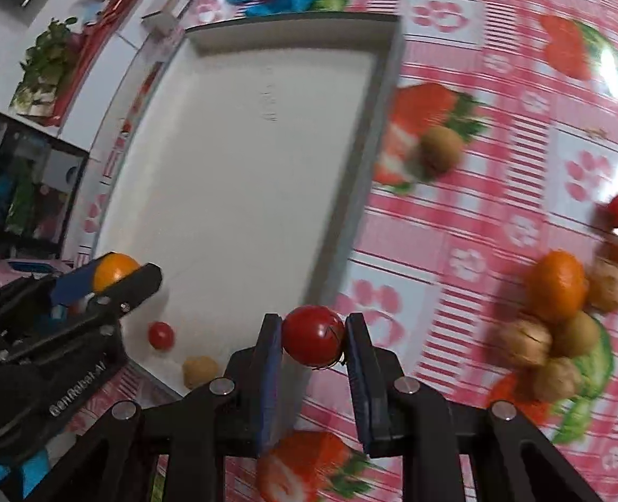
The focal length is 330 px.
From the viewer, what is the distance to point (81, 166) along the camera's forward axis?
3.966 ft

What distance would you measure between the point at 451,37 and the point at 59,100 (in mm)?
1571

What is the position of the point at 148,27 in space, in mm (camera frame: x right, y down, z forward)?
(-791, -1089, 1180)

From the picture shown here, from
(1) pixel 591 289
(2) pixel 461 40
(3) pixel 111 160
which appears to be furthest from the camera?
(3) pixel 111 160

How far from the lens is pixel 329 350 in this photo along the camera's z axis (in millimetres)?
112

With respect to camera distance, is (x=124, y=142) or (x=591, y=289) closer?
(x=591, y=289)

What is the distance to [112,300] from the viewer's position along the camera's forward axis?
5.62 inches

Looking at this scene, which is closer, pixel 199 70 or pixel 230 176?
pixel 230 176

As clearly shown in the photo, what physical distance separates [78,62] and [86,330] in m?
1.61

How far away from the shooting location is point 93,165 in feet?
4.01

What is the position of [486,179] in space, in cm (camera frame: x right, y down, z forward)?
(11.0, -4.3, 17.7)

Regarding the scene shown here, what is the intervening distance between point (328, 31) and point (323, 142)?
3.84 inches

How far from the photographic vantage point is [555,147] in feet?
0.53

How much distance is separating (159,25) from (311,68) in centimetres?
152.0

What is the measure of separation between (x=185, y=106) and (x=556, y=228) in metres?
0.32

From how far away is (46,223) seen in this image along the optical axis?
1134 millimetres

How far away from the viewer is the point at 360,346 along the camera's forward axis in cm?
9.4

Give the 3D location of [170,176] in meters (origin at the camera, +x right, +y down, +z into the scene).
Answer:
(-0.122, -0.065, 0.264)

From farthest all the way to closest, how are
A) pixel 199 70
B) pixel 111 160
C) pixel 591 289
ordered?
pixel 199 70, pixel 111 160, pixel 591 289

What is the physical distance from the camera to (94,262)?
0.581ft

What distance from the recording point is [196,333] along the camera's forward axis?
0.749ft

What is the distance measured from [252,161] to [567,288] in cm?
22.1

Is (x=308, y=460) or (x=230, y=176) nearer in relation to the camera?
(x=308, y=460)
